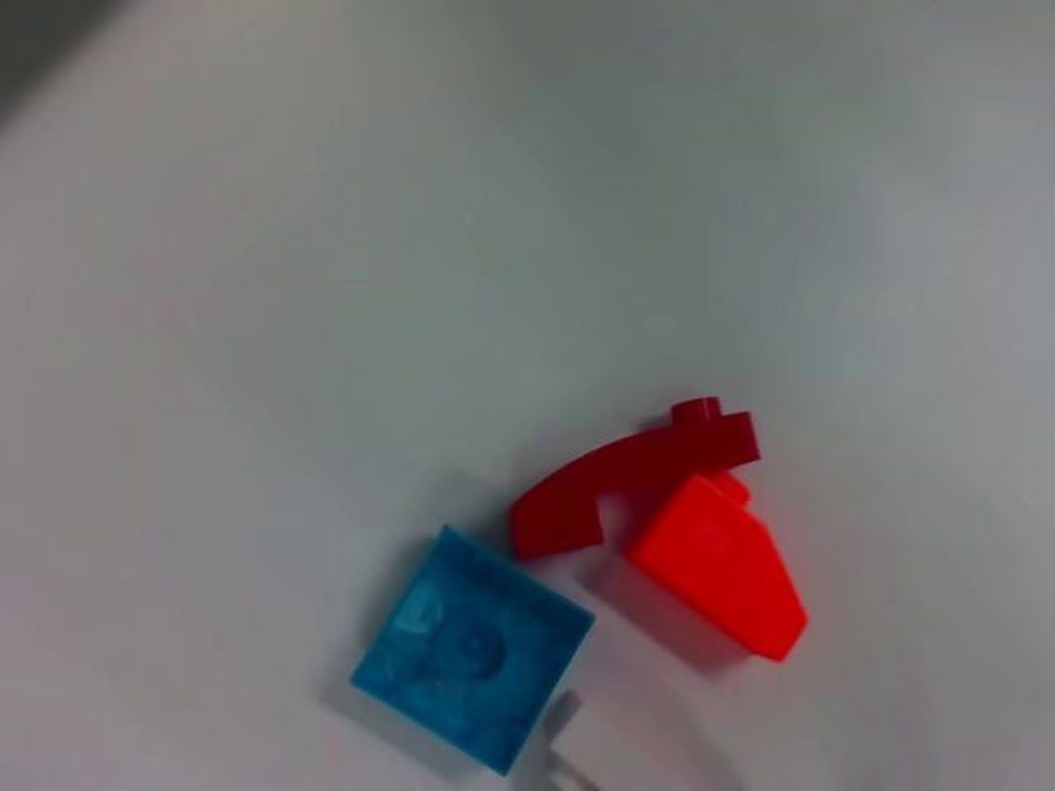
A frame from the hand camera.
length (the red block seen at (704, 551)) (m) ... 0.031
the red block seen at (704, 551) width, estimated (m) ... 0.019
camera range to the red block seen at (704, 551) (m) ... 0.177
